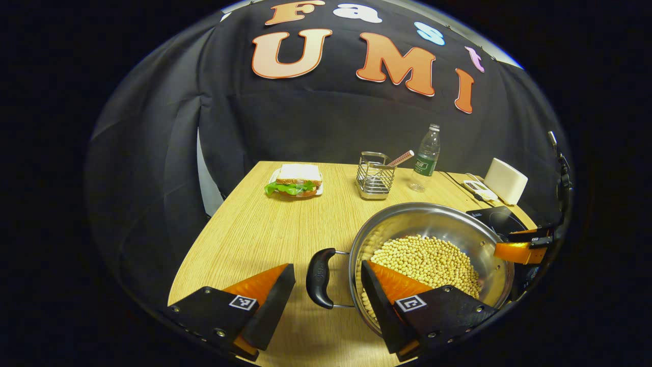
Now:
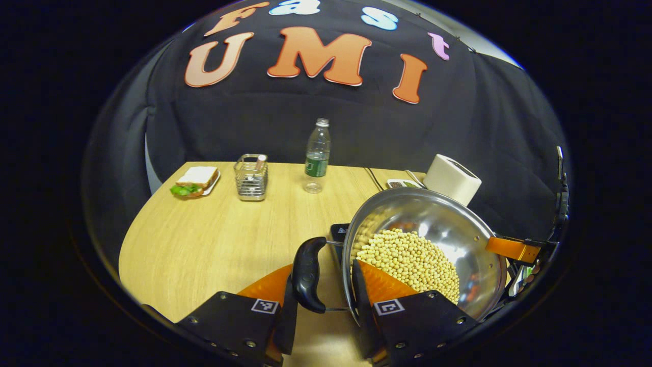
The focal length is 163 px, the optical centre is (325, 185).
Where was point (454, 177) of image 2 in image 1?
[510, 177]
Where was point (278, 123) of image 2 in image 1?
[365, 125]
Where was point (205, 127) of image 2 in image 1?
[279, 123]
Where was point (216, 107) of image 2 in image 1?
[295, 102]
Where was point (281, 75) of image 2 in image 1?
[370, 78]
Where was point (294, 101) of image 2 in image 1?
[381, 105]
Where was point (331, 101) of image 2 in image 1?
[411, 108]
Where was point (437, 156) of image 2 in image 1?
[494, 159]
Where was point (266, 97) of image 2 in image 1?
[354, 98]
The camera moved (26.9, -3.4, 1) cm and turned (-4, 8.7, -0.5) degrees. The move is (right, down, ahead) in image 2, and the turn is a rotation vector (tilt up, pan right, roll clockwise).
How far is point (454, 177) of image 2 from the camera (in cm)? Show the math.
Match in image 1: (510, 177)
Lens distortion: too large to triangulate
Depth ~ 42.4 cm
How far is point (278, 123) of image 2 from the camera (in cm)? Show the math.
Match in image 1: (365, 125)
Lens distortion: too large to triangulate
Depth ~ 61.1 cm
